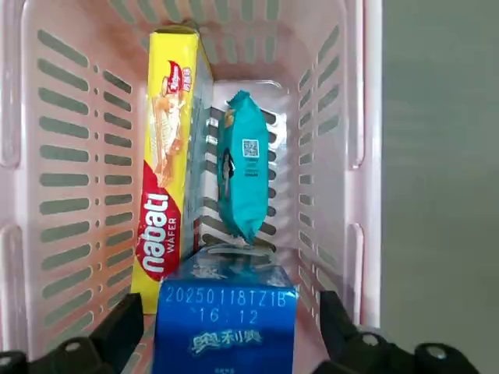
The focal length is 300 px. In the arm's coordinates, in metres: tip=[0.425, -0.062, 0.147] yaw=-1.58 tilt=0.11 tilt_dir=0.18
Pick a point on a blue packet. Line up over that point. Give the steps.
Blue packet: pixel (226, 315)
Where the gripper would land: (234, 293)
Error right in the picture ~ -0.001 m
Error up in the picture ~ 0.002 m
Picture right, in the arm's axes = (cos(yaw), sin(yaw)) = (cos(-1.58), sin(-1.58)) = (-0.009, -1.000)
Picture up, in the arm's axes = (-sin(yaw), cos(yaw)) = (1.000, -0.009)
Move = error right * picture right + error up * picture up = -0.001 * (-0.009, -1.000) + 0.002 * (1.000, -0.009) = (0.002, 0.001) m
Goal = tip + move = (0.425, -0.062) + (0.002, 0.001) = (0.427, -0.061) m
Length of the move = sqrt(0.002**2 + 0.001**2) = 0.002 m
Already lined up (within 0.02 m)? 0.002 < 0.02, so yes
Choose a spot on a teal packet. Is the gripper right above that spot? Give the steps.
Teal packet: pixel (243, 132)
Where the gripper would land: (234, 293)
Error right in the picture ~ 0.001 m
Error up in the picture ~ 0.100 m
Picture right, in the arm's axes = (cos(yaw), sin(yaw)) = (cos(-1.58), sin(-1.58)) = (-0.009, -1.000)
Picture up, in the arm's axes = (-sin(yaw), cos(yaw)) = (1.000, -0.009)
Move = error right * picture right + error up * picture up = 0.001 * (-0.009, -1.000) + 0.100 * (1.000, -0.009) = (0.100, -0.002) m
Goal = tip + move = (0.425, -0.062) + (0.100, -0.002) = (0.525, -0.064) m
Length of the move = sqrt(0.100**2 + (-0.002)**2) = 0.100 m
Lined up (within 0.02 m)? 0.100 >= 0.02, so no
